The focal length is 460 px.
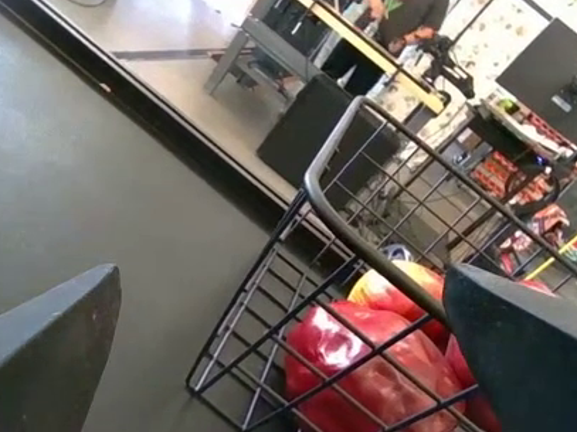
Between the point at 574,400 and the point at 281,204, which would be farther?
the point at 281,204

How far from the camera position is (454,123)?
3.050 metres

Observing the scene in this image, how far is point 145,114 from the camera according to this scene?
372 millimetres

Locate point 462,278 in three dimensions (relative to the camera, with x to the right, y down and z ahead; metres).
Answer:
(0.038, 0.014, 0.104)

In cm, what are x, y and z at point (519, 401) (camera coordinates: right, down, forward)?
(4.2, 3.4, 8.7)

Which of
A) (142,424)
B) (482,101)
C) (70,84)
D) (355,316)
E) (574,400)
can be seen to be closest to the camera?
(574,400)

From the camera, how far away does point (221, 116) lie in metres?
2.818

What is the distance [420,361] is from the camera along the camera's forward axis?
0.705ft

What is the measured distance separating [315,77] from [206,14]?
2262 mm

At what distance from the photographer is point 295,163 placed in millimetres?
2692

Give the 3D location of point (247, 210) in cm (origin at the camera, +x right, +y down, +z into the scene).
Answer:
(-3.4, -0.5, 37.1)

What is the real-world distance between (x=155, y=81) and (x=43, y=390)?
2.777 meters

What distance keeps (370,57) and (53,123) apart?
2620 millimetres

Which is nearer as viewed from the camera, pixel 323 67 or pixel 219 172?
pixel 219 172

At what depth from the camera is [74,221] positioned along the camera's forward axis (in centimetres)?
24.2

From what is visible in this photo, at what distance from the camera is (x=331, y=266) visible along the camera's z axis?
384 mm

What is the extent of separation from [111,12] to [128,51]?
0.538m

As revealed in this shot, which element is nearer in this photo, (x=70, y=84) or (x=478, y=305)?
(x=478, y=305)

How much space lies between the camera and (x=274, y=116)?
3416 millimetres

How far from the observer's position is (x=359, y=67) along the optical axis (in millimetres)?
2930

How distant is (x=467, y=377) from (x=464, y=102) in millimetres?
3045

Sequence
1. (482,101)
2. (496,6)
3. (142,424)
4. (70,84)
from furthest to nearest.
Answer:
(496,6) → (482,101) → (70,84) → (142,424)

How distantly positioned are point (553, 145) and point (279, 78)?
1.759 m
